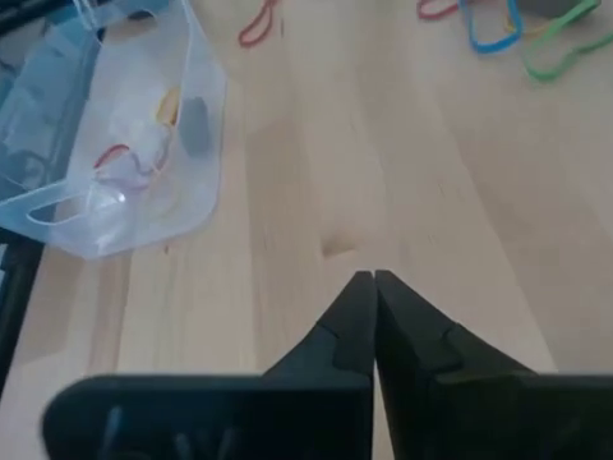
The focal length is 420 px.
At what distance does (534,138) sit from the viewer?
0.232 metres

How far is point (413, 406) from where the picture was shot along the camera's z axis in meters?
0.072

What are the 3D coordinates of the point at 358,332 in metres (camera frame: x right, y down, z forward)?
(0.009, 0.018, 0.072)

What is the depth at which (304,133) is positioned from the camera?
30.5 centimetres

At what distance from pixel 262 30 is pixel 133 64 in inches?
6.15

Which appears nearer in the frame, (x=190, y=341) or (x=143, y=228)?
(x=190, y=341)

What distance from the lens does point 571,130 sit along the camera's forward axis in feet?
0.741

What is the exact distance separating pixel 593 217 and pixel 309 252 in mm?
152

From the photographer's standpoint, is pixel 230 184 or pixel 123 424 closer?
pixel 123 424

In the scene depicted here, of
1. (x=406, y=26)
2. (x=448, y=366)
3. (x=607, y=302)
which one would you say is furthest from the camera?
(x=406, y=26)

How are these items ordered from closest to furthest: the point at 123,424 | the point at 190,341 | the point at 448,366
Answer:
the point at 123,424 → the point at 448,366 → the point at 190,341

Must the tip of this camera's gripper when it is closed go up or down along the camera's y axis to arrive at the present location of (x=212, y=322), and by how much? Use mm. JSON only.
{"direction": "down", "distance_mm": 36}

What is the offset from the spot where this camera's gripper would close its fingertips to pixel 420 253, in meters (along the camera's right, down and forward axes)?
(0.044, -0.006, 0.114)

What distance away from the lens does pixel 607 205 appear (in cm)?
19.7

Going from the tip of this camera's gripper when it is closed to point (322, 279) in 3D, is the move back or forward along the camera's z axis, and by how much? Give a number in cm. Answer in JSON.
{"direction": "forward", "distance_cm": 12.9}

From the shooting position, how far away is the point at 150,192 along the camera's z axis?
329mm

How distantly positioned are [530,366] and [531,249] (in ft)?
0.190

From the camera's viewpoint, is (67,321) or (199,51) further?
(199,51)

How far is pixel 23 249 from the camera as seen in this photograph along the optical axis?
349 millimetres

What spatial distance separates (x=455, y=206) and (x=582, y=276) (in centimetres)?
7.2

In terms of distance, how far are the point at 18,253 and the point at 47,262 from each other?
0.033 m

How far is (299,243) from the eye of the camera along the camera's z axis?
10.07 inches

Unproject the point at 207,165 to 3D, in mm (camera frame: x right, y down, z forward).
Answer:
(-75, -49, 321)

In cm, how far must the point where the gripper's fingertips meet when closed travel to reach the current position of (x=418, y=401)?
4.0

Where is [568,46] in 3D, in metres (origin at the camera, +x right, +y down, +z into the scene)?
(0.172, -0.120, 0.258)

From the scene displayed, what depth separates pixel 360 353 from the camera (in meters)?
0.065

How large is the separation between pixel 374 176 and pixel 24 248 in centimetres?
28.9
